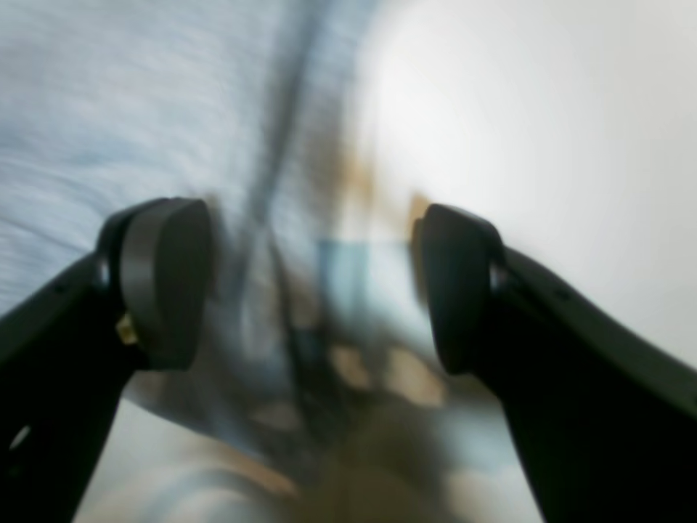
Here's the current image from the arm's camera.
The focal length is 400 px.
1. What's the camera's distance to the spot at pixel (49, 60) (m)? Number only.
0.124
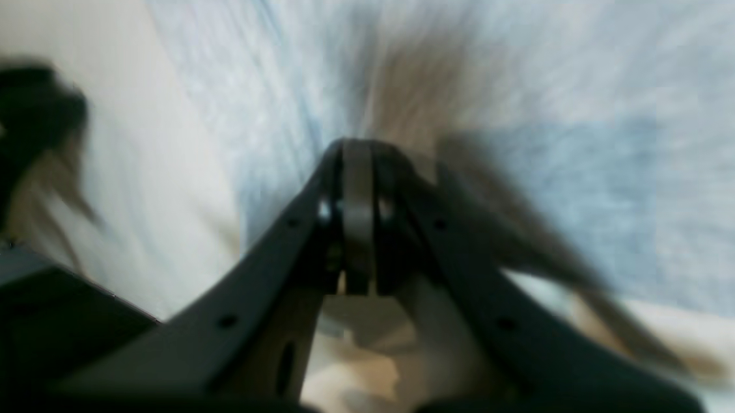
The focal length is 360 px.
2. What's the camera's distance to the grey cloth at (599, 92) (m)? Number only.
0.087
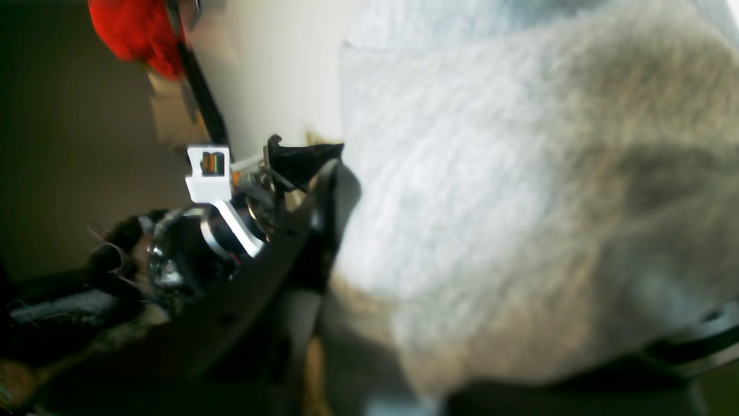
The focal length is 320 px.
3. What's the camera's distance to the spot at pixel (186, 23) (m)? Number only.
1.028
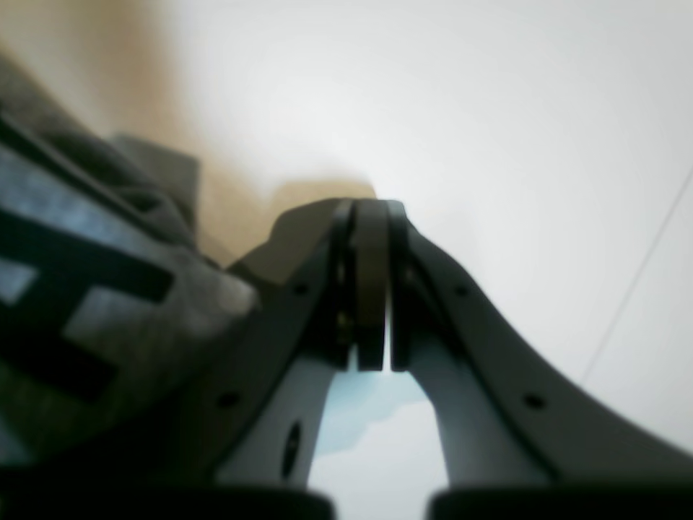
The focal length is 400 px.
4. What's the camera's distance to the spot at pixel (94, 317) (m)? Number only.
0.095
